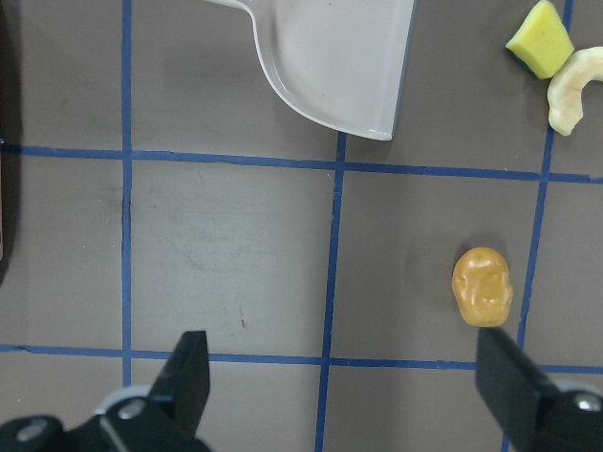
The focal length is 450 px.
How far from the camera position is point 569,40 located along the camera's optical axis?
0.47 m

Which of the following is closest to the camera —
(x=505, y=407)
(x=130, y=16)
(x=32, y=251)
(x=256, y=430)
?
(x=505, y=407)

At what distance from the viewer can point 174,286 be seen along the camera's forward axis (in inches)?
20.69

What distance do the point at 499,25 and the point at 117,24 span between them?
1.365 ft

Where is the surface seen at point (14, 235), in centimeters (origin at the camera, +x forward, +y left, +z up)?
(51.3, 32.7, -1.1)

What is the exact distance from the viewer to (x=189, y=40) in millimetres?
484

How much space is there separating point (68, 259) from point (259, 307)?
227mm

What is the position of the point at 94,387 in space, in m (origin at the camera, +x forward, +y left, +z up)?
(0.544, 0.251, -0.195)

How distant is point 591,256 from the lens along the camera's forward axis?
0.53m

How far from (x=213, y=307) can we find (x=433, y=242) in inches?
10.64

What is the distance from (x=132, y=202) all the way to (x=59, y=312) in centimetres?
15.9

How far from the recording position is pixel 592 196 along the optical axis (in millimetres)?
518

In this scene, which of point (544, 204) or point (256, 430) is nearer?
point (544, 204)

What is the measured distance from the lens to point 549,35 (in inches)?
18.34

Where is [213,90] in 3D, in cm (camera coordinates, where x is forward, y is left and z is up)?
(49.2, 9.7, 14.9)

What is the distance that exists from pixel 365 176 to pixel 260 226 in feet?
0.44

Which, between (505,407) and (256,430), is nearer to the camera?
(505,407)

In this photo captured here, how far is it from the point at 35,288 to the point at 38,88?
226mm

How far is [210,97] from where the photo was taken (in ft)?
1.62

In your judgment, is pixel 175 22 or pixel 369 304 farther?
pixel 369 304

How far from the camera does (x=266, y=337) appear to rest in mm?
538

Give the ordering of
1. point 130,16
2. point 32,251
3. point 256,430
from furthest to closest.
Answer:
1. point 256,430
2. point 32,251
3. point 130,16

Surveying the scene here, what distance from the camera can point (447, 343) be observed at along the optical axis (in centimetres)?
54.3
